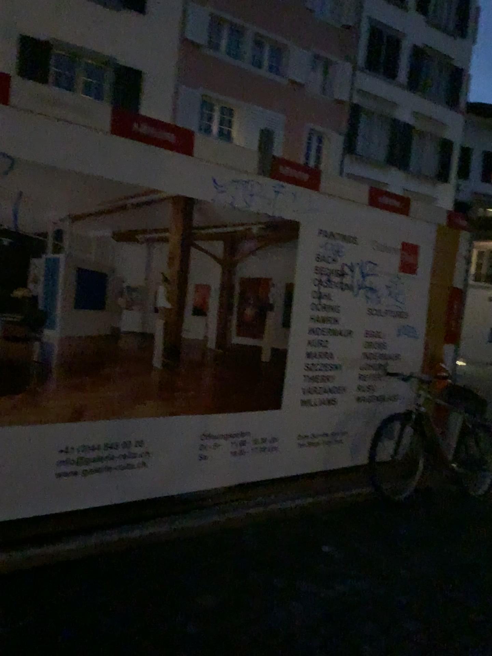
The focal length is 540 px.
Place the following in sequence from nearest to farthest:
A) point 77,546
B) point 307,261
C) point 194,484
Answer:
point 77,546 → point 194,484 → point 307,261

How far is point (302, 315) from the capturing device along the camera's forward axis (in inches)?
146

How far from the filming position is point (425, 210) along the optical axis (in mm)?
4523

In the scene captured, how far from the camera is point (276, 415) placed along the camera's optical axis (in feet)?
12.2

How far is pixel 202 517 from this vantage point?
3.23m

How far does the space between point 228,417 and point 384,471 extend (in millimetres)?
1708

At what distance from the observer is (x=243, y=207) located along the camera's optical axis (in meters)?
3.37

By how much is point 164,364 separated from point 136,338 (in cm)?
23

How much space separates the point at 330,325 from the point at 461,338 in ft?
4.88

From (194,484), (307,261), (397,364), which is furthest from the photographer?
(397,364)

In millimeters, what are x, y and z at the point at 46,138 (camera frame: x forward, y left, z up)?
(2660, 974, 894)

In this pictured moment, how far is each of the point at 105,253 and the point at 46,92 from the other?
0.82 m

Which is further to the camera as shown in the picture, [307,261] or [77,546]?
[307,261]

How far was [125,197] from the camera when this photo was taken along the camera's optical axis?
2924 mm

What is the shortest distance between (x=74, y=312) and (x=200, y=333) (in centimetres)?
78

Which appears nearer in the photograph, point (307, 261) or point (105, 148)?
point (105, 148)

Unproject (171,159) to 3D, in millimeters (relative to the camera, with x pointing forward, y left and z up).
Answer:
(3082, 416, 919)

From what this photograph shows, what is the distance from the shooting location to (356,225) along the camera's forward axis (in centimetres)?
402

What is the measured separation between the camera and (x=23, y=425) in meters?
2.69

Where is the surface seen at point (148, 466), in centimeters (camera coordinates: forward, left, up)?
(315, 56, -84)

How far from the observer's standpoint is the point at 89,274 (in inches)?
112

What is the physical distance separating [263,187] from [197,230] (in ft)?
1.92

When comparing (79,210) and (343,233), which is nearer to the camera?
(79,210)
